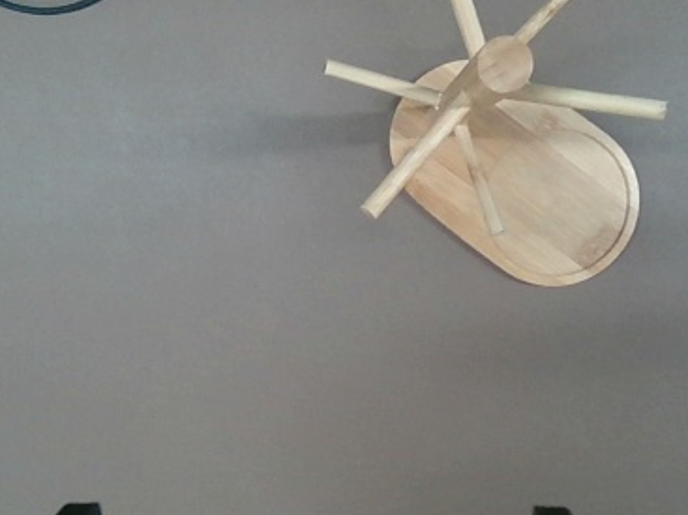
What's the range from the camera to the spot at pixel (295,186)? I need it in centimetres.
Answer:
60.2 cm
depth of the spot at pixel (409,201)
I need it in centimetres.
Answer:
60.0 cm
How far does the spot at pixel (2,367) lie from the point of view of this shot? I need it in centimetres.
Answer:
62.5 cm
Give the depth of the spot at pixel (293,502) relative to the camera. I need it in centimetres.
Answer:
62.9 cm
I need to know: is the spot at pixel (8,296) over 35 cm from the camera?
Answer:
yes
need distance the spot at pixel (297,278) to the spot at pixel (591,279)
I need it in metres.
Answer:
0.246 m
